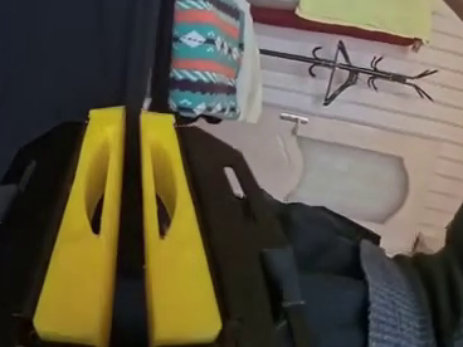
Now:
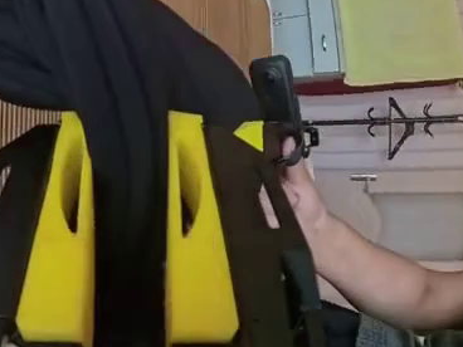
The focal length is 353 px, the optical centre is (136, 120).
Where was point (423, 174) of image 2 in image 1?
[356, 128]
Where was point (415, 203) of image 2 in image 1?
[343, 155]
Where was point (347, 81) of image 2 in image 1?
[300, 12]
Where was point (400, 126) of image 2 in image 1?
[344, 73]
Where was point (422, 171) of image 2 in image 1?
[356, 125]
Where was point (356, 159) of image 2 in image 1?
[290, 97]
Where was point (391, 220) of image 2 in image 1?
[314, 169]
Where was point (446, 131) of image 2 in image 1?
[390, 89]
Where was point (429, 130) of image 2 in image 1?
[373, 83]
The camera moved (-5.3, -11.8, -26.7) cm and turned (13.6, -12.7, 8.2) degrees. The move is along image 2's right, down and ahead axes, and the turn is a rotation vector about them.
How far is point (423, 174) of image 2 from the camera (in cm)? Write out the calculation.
Match in image 1: (356, 128)
Lens distortion: too large to triangulate
Estimated depth ~ 201.4 cm
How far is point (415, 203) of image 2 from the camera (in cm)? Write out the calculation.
Match in image 1: (343, 155)
Lens distortion: too large to triangulate
Estimated depth ~ 204.6 cm
